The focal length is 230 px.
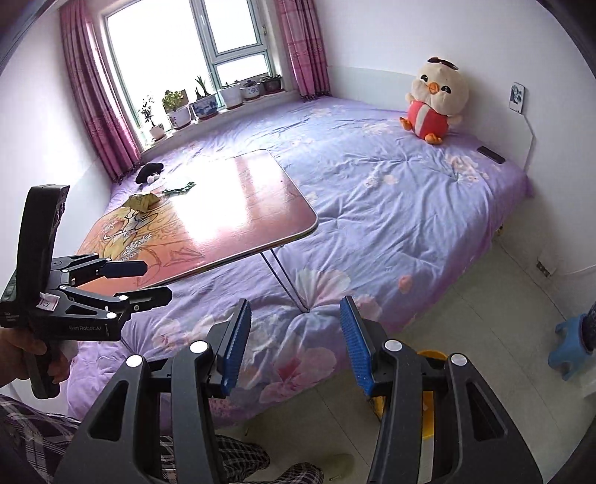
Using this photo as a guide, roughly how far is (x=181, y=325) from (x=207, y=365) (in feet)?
1.702

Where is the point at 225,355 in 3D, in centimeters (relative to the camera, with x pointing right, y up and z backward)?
(-2.8, -4.2, -7.7)

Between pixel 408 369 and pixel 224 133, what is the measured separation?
1.908 m

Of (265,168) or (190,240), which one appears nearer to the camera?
(190,240)

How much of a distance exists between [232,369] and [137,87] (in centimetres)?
225.6

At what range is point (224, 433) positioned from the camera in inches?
25.17

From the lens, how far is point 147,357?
433 mm

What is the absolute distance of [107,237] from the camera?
0.395 m

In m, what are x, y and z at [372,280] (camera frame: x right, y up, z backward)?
(0.173, -0.081, -0.506)

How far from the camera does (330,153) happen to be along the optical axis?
1.027m

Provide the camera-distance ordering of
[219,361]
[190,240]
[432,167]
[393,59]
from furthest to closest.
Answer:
[393,59] → [432,167] → [190,240] → [219,361]

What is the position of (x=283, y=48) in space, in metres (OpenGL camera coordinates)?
(-0.128, 1.765, -1.499)

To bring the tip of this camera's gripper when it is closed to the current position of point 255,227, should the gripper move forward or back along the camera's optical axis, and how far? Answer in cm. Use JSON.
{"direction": "forward", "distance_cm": 18.5}

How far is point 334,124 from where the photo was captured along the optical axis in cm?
133.5

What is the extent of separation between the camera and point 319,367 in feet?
1.433

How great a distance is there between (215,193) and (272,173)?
0.119 metres

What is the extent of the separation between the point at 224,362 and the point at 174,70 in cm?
224.2

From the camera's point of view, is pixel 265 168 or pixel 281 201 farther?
pixel 265 168

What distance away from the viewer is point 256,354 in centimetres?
43.1

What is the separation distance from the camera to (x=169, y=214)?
39.6 cm

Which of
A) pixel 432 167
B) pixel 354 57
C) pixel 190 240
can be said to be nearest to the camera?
pixel 190 240

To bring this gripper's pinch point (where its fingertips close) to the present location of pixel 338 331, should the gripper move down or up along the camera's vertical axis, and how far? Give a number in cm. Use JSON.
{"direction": "down", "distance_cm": 14.7}

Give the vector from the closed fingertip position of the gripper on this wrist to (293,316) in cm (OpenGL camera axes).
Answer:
(-1.1, -12.6, -37.2)

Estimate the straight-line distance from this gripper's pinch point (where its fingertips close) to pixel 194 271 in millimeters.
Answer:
196

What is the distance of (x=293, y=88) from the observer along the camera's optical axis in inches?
70.68

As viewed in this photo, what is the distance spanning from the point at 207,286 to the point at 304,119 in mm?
1413

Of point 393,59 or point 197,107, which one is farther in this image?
point 197,107
